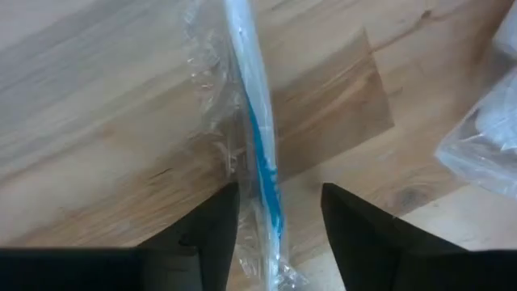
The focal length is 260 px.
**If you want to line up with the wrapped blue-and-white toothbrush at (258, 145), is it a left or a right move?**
From what I can see, left.

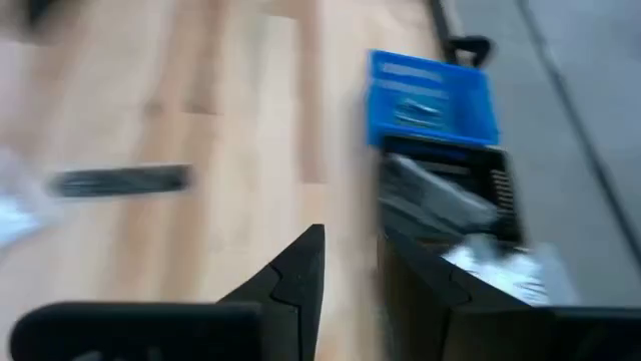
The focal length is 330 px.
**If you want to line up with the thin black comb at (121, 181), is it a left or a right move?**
From what I can see, left.

